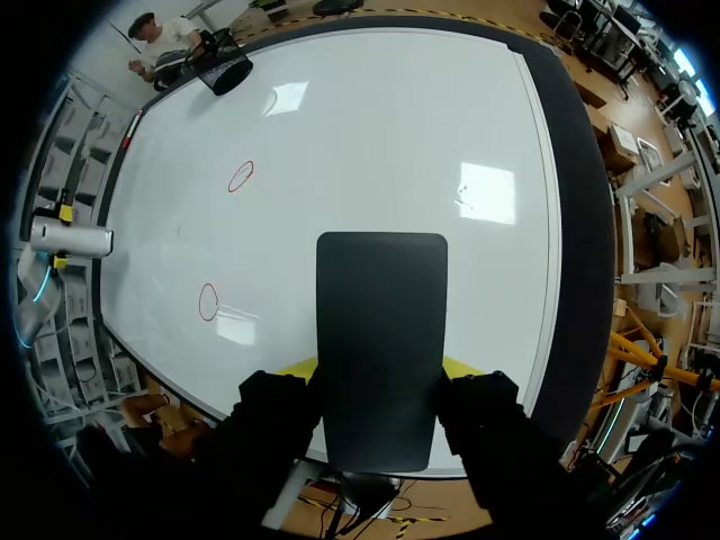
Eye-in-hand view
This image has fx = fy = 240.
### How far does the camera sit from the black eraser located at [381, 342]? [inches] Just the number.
3.3

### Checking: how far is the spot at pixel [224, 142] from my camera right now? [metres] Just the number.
0.235

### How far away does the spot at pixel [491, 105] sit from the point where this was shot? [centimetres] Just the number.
19.4

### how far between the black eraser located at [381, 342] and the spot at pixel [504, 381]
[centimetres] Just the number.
5.0

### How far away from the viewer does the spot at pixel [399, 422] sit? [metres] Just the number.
0.084

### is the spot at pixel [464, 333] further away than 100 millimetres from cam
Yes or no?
yes

